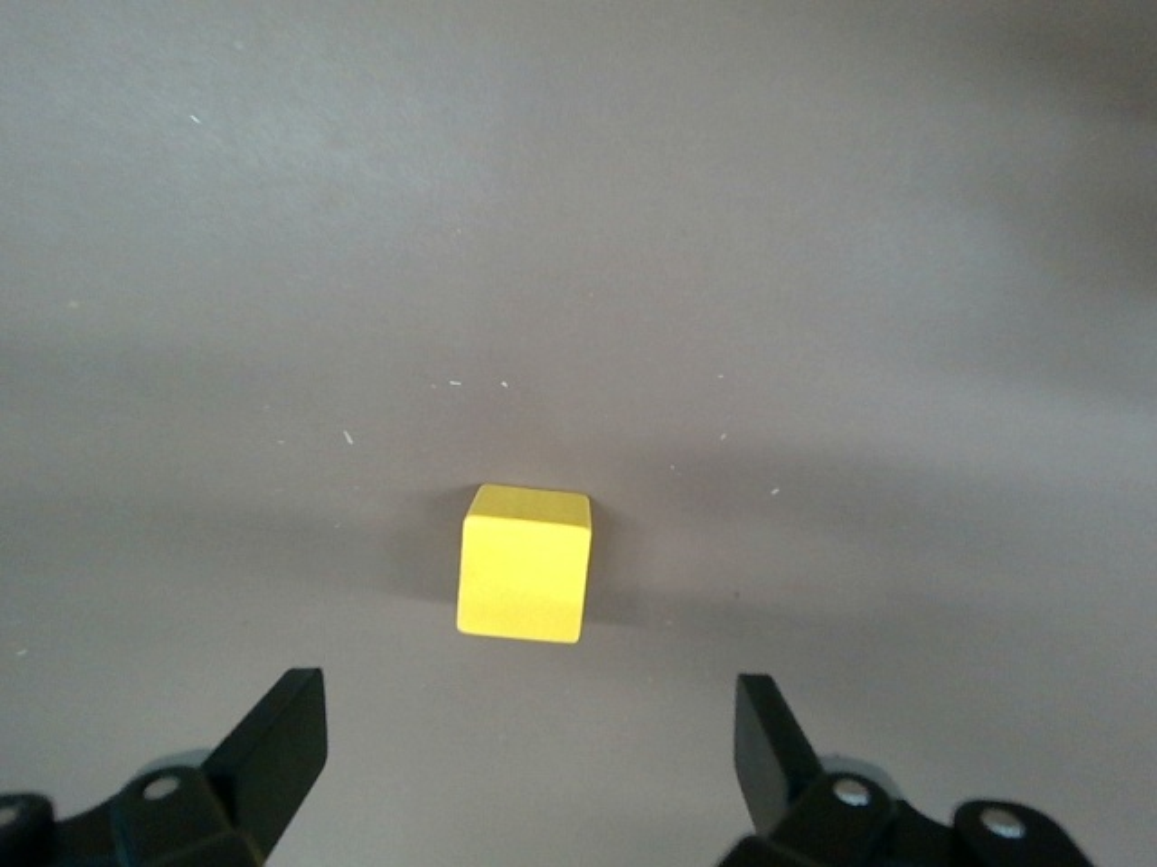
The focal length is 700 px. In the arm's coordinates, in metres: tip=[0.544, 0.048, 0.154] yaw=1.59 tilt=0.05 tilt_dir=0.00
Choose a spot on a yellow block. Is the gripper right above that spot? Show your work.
Yellow block: pixel (525, 533)
Going straight down, the gripper lands at: (552, 540)
Gap right in the image: about -0.011 m
Gap up in the image: about 0.003 m
Image right, in the arm's axes = (cos(yaw), sin(yaw)) = (cos(1.59), sin(1.59)) = (-0.019, 1.000)
Image up, in the arm's axes = (-sin(yaw), cos(yaw)) = (-1.000, -0.019)
Move = gap right * image right + gap up * image up = -0.011 * (-0.019, 1.000) + 0.003 * (-1.000, -0.019) = (-0.003, -0.011) m
New position = tip + move = (0.544, 0.048) + (-0.003, -0.011) = (0.541, 0.037) m
Distance to move = sqrt((-0.003)^2 + (-0.011)^2) = 0.011 m
Lined up (within 0.02 m)? 0.011 < 0.02, so yes
